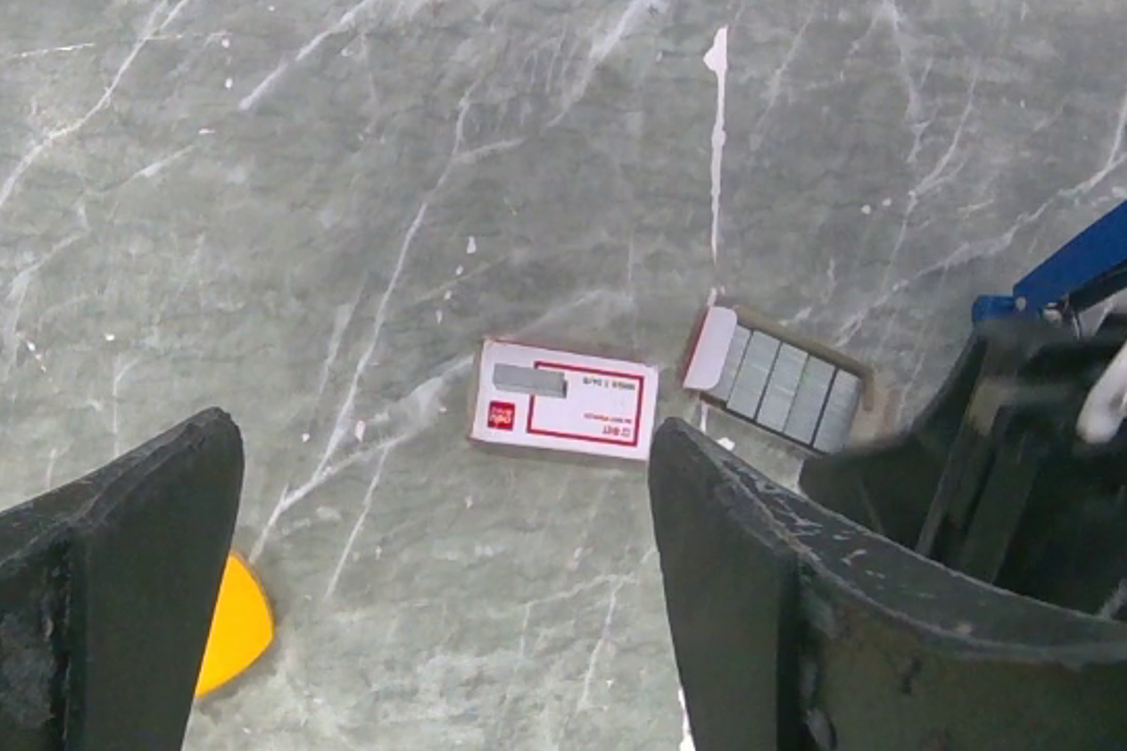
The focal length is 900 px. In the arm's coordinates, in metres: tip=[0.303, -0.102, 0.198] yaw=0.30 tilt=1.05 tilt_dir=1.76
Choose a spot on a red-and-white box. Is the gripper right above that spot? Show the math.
Red-and-white box: at (563, 401)
Going straight down, the gripper lands at: (361, 447)
Offset right in the image ~ 0.072 m
Offset up in the image ~ 0.017 m
Image right, in the arm's axes = (cos(yaw), sin(yaw)) = (cos(0.30), sin(0.30)) = (0.955, 0.296)
Image up, in the arm's axes = (-sin(yaw), cos(yaw)) = (-0.296, 0.955)
Move = offset right * image right + offset up * image up = 0.072 * (0.955, 0.296) + 0.017 * (-0.296, 0.955) = (0.064, 0.038) m
Target = tip + move = (0.303, -0.102) + (0.064, 0.038) = (0.367, -0.064) m
Length of the move = sqrt(0.064**2 + 0.038**2) = 0.074 m
Lined up (within 0.02 m)? 0.074 >= 0.02, so no
